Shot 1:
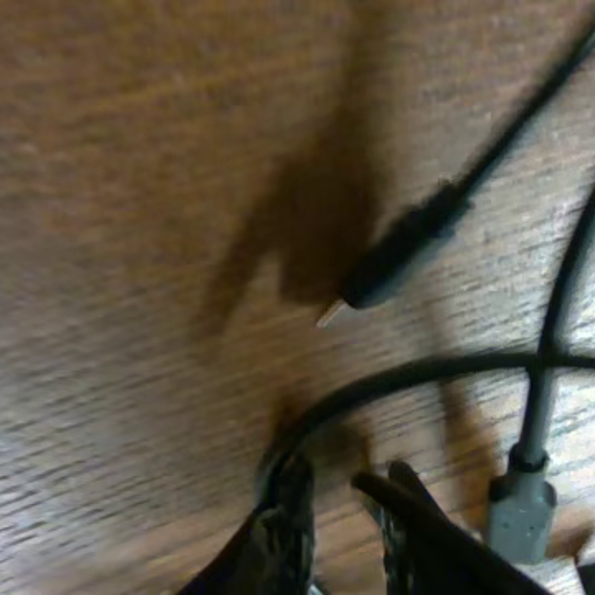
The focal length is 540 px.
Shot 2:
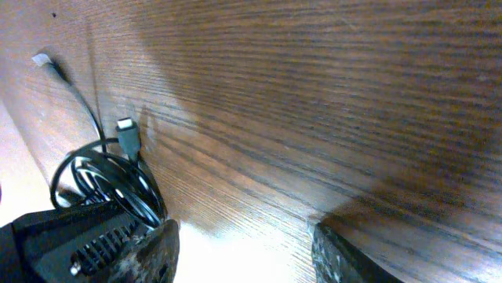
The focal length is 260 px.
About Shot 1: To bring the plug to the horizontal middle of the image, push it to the left.
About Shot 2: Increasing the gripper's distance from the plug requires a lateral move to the right.
